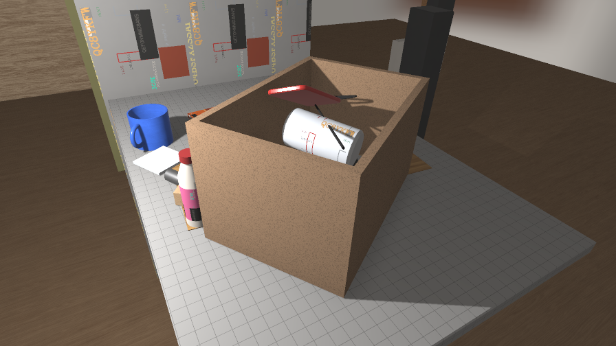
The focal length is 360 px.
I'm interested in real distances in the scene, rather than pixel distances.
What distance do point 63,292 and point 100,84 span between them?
93.8cm

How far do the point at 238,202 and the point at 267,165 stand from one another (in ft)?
0.33

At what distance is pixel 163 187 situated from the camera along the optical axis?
743 mm

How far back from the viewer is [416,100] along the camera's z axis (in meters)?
0.63

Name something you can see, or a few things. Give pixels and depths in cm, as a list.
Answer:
- can (320,137): 56.5 cm
- phone (304,95): 64.4 cm
- tile (159,160): 81.5 cm
- mug (150,128): 83.3 cm

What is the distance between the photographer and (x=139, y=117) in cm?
88.8

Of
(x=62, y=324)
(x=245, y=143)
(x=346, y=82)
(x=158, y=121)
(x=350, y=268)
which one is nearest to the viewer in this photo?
(x=245, y=143)

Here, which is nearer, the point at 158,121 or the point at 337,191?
the point at 337,191

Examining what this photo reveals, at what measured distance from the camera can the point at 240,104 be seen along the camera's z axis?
0.59 meters

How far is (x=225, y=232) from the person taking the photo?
59.0 centimetres

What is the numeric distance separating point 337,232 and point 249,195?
139mm

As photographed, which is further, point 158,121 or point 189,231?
point 158,121

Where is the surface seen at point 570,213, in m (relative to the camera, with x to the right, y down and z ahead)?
(1.458, 0.224, 2.009)

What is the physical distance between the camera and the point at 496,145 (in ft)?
8.65

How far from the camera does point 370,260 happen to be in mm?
597

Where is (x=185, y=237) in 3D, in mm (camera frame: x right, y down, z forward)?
(-211, 113, 626)

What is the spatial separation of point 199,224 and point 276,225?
193 millimetres

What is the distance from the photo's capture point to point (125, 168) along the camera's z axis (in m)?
1.24
